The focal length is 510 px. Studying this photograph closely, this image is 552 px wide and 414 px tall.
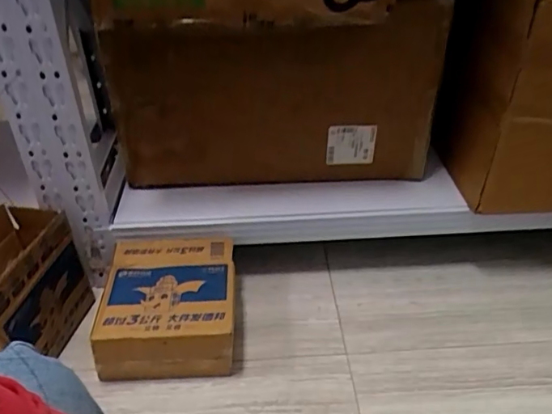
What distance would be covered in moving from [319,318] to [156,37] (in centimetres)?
50.8

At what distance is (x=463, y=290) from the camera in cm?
89.0

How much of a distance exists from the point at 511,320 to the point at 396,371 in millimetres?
228

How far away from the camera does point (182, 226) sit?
0.876 meters

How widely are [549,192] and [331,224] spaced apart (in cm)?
34.0

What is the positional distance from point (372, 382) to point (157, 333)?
319 millimetres

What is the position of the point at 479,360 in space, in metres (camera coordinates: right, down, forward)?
(0.310, 0.233, 0.774)

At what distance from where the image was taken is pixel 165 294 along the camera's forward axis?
76.4 cm

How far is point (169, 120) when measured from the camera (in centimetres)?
85.0

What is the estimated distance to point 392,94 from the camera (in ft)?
2.319

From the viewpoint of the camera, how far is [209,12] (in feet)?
2.252

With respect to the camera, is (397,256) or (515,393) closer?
(515,393)

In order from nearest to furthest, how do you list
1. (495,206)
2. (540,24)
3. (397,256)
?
(540,24) < (495,206) < (397,256)

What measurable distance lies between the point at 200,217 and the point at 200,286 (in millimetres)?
150

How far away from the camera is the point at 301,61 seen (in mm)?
706

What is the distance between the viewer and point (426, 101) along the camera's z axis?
2.557ft

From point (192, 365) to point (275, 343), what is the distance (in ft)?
0.456

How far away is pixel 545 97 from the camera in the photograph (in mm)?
723

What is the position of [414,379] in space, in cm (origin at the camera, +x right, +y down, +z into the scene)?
(20.4, 25.4, 74.8)

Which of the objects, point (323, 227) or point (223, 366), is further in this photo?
point (323, 227)

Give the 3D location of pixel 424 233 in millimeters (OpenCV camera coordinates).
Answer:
(256, 45, 876)

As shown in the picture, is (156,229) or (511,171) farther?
(156,229)

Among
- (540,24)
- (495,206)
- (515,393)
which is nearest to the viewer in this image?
(540,24)
